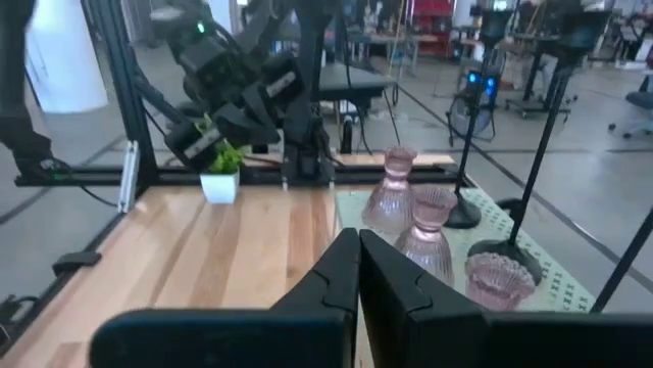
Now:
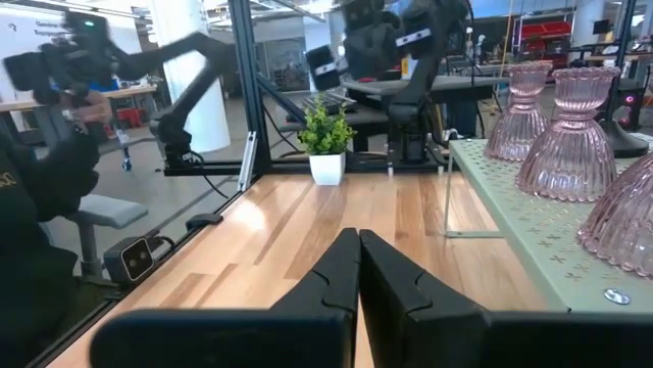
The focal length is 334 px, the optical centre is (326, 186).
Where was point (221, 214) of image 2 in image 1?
[98, 250]
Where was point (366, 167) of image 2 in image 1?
[261, 180]
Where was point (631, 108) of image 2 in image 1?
[491, 91]
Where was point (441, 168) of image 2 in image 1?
[332, 183]
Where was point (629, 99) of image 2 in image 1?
[490, 82]
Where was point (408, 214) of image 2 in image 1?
[300, 242]
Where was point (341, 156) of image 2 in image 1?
[234, 176]
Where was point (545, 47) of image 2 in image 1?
[432, 23]
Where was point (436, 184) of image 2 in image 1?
[326, 201]
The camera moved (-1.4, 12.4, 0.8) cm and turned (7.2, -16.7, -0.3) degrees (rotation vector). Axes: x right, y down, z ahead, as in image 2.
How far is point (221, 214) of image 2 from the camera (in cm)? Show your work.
Same point in image 1: (98, 250)
Lens distortion: small
Without the rotation = (98, 250) rotated by (-7.2, 16.7, 0.3) degrees = (215, 282)
Disparity in y = 282 - 214 = 68 px
Pixels from centre = 282 - 186 = 96 px
Depth = (focal length × move down - pixels from centre × move ahead) / disparity = (334 × 12.4 - 96 × 0.8) / 68 = (4141.6 - 76.8) / 68 = 4064.8 / 68 = 59.8 cm
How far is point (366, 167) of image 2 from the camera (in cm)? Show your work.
Same point in image 1: (261, 180)
Lens distortion: small
Without the rotation = (261, 180) rotated by (-7.2, 16.7, 0.3) degrees = (359, 222)
Disparity in y = 222 - 167 = 55 px
Pixels from centre = 222 - 186 = 36 px
Depth = (focal length × move down - pixels from centre × move ahead) / disparity = (334 × 12.4 - 36 × 0.8) / 55 = (4141.6 - 28.8) / 55 = 4112.8 / 55 = 74.8 cm
